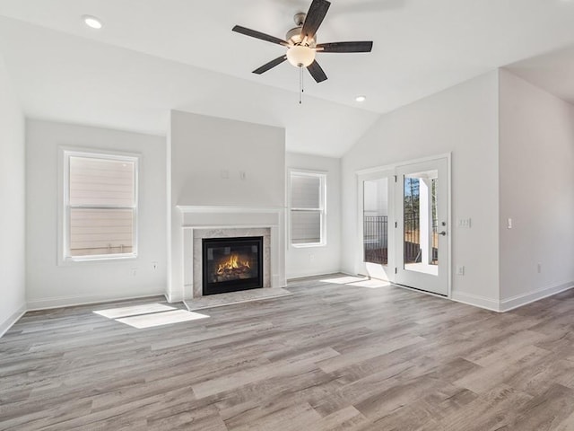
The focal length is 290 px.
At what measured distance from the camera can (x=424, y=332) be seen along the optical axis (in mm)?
3158

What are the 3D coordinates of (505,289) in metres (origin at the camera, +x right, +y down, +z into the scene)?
(2.91, 0.98, 3.87)

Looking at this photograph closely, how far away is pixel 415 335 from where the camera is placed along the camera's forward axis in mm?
3090

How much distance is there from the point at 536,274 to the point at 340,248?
3380 millimetres

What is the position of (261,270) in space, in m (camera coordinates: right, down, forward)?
(-0.45, 0.96, 5.08)

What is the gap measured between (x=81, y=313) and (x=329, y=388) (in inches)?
138

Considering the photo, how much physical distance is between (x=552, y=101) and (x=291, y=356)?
18.2 ft

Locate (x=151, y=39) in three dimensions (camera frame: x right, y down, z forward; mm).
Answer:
(-1465, -1900, 3137)

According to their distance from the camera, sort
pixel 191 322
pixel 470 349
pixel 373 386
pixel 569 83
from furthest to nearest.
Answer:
pixel 569 83
pixel 191 322
pixel 470 349
pixel 373 386

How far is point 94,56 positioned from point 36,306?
3.41m

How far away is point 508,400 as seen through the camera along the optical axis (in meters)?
2.01

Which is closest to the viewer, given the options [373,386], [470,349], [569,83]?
[373,386]

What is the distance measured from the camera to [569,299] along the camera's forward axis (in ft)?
14.0

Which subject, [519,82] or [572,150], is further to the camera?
[572,150]

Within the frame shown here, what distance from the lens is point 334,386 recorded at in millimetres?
2170

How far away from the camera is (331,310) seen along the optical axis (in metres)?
3.95

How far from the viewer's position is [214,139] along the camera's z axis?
4.67 meters

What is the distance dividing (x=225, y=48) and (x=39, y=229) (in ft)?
11.7

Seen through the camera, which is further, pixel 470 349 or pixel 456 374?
pixel 470 349

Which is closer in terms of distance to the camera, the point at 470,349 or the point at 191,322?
the point at 470,349

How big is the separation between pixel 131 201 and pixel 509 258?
5661 mm

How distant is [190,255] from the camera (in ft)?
14.7

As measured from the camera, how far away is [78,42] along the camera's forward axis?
315 cm
